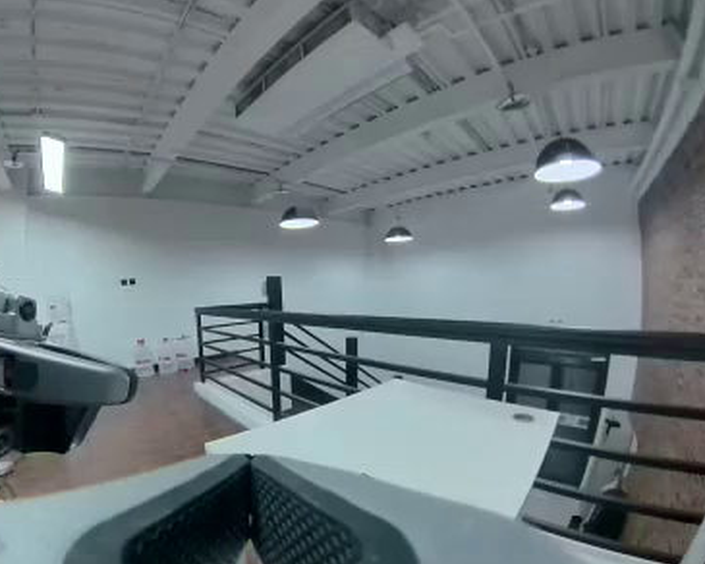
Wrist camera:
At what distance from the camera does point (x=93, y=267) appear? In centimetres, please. 268 centimetres
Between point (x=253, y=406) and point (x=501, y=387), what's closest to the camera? Point (x=501, y=387)
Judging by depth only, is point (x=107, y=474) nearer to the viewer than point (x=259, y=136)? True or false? True
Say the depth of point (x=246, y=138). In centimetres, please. 300 centimetres
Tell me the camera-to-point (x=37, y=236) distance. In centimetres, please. 216 centimetres
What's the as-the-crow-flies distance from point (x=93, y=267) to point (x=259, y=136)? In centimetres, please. 264 centimetres
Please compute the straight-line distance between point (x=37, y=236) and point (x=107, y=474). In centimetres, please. 310 centimetres
